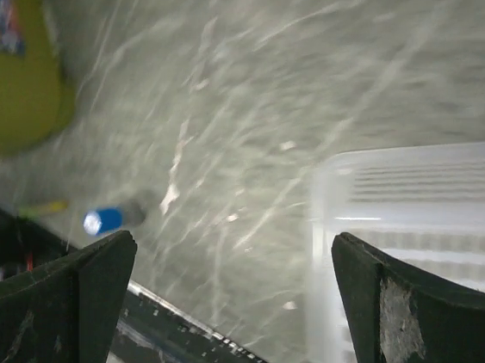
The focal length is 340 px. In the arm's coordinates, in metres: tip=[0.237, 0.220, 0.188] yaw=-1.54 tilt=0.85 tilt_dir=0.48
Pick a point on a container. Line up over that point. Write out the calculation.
Container: at (435, 206)
Going straight down, the gripper lands at: (329, 191)
Gap right in the image ≈ 0.087 m
Gap up in the image ≈ -0.009 m
Image right, in the arm's axes = (cos(yaw), sin(yaw)) = (cos(-1.54), sin(-1.54)) = (0.031, -1.000)
Image up, in the arm's axes = (-sin(yaw), cos(yaw)) = (1.000, 0.031)
Move = gap right · image right + gap up · image up = 0.087 · (0.031, -1.000) + (-0.009) · (1.000, 0.031) = (-0.006, -0.087) m
Target = tip + move = (0.237, 0.220) + (-0.006, -0.087) = (0.231, 0.133) m
Length of the move = √((-0.006)² + (-0.087)²) = 0.087 m
Lined up before moving (within 0.02 m)? 0.087 ≥ 0.02, so no
